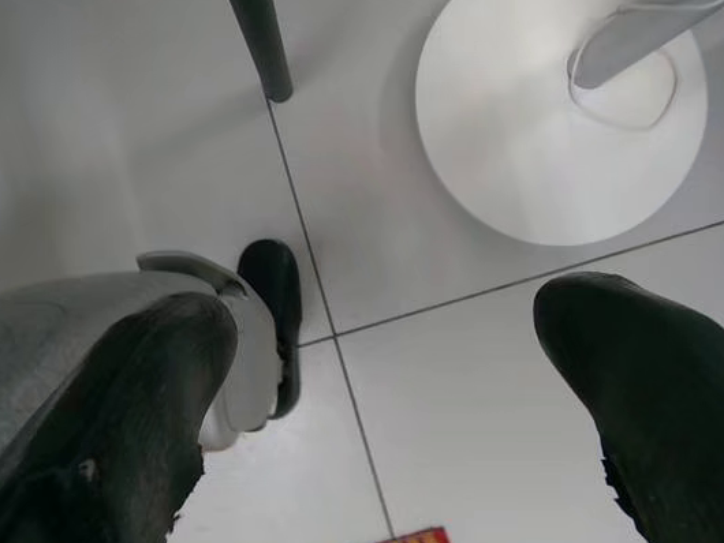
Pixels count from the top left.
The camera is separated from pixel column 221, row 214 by 608 mm.
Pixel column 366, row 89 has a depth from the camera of 618 mm.
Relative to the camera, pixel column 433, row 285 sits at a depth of 623 mm.
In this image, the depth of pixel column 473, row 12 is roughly 595 mm.
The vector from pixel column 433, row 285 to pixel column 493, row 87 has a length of 225 mm.
